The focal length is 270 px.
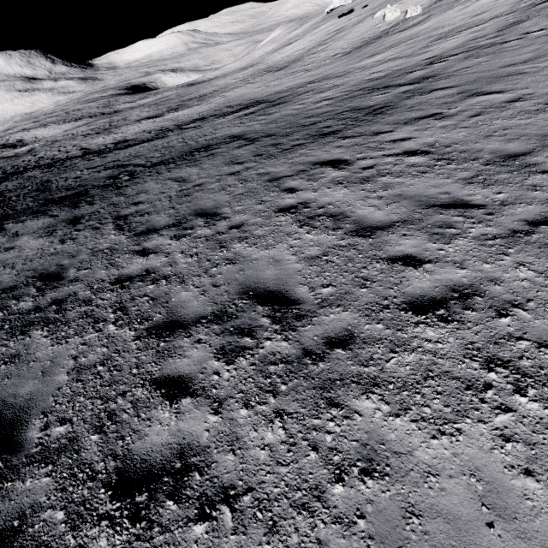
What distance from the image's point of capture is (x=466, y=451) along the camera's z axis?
2.57 metres

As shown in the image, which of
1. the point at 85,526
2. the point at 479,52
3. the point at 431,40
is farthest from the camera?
the point at 431,40

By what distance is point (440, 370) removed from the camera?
10.4 feet

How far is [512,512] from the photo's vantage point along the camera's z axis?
2232mm

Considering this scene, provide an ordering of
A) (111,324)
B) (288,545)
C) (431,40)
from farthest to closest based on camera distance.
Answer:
(431,40)
(111,324)
(288,545)

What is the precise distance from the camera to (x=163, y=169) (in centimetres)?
1296

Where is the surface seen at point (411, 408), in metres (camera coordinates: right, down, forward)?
(1.47, 1.43, 2.93)

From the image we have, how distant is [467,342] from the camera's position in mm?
3354

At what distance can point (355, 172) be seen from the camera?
7.62 meters

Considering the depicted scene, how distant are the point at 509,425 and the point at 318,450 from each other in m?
1.86

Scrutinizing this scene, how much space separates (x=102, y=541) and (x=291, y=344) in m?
2.70

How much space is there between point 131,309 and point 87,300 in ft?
4.09

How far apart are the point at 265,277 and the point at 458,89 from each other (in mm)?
11649

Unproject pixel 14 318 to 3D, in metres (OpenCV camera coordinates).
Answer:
(-5.32, 0.92, 5.61)

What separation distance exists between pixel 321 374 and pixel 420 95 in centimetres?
1294

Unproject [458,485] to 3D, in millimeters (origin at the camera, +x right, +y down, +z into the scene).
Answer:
(1622, 1863, 2408)

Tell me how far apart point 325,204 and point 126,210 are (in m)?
7.02

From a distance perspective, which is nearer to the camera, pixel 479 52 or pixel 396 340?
pixel 396 340

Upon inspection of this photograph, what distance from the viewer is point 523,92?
344 inches

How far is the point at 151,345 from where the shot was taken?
434cm

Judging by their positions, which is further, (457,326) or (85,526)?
(457,326)

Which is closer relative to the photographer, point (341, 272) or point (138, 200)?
point (341, 272)

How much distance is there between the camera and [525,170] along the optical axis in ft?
19.1
